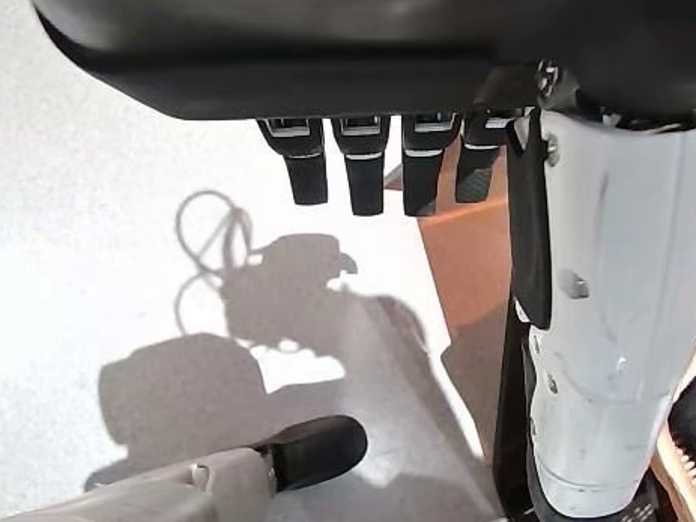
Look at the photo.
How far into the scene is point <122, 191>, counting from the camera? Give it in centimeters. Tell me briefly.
From the viewpoint of this photo, point <122, 191> is 54.2 cm away.

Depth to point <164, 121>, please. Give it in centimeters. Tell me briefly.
The estimated depth of point <164, 121> from the camera is 56.3 cm.

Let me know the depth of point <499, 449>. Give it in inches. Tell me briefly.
The distance from the camera to point <499, 449> is 20.1 in.

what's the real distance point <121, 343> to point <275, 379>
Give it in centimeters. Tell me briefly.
Point <275, 379> lies at a distance from point <121, 343> of about 15.8 cm.

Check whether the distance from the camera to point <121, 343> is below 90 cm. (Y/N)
Y

